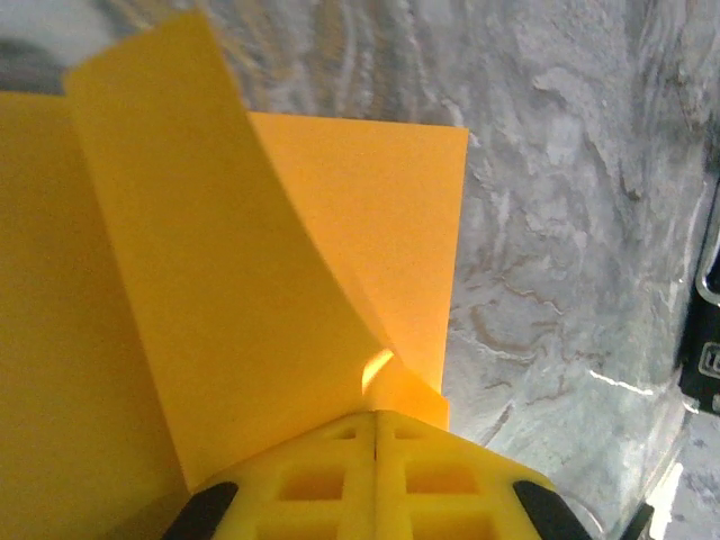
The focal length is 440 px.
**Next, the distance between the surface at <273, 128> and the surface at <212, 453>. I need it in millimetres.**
About 48 mm apart.

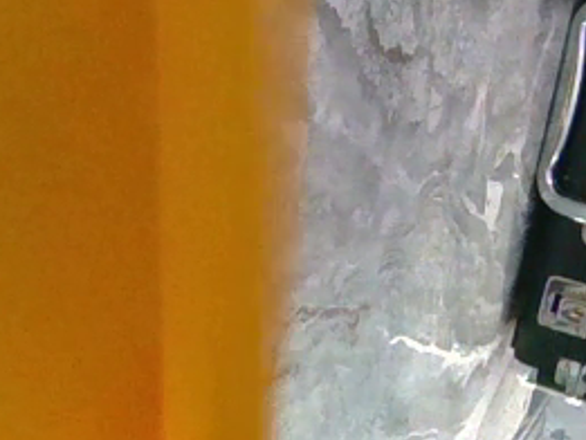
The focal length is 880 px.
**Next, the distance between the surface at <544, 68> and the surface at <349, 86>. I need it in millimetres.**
About 207 mm apart.

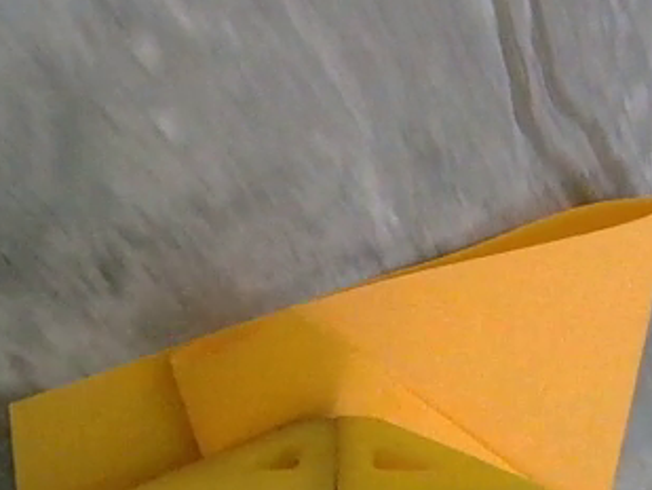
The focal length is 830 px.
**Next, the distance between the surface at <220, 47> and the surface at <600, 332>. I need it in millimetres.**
About 83 mm apart.

